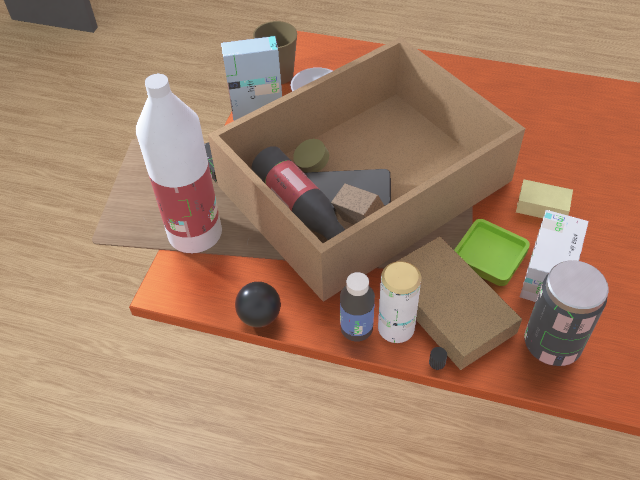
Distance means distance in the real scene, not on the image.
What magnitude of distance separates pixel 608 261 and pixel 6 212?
1.990 m

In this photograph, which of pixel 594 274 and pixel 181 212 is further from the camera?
pixel 181 212

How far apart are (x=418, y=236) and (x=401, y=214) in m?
0.094

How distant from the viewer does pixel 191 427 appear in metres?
1.973

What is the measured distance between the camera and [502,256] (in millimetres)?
1153

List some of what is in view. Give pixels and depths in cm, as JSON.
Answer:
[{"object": "ball", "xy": [257, 304], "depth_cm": 104.5}, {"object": "bottle", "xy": [357, 308], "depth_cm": 100.8}]

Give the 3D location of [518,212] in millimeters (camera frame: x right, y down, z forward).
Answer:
(325, -45, 1214)

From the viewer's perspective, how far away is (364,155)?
1.298 m

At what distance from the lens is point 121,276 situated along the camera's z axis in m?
2.287

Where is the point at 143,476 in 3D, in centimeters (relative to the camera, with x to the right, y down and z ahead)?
(-45.1, 60.4, 189.3)

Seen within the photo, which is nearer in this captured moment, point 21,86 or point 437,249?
point 437,249

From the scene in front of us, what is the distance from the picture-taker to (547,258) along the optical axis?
41.76 inches

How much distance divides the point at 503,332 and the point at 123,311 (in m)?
1.447

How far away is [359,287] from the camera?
3.249 feet

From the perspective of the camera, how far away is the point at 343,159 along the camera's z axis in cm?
129.3

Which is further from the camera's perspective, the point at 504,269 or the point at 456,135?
the point at 456,135

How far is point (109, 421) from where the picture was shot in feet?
6.528

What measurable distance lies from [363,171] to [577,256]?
0.371m
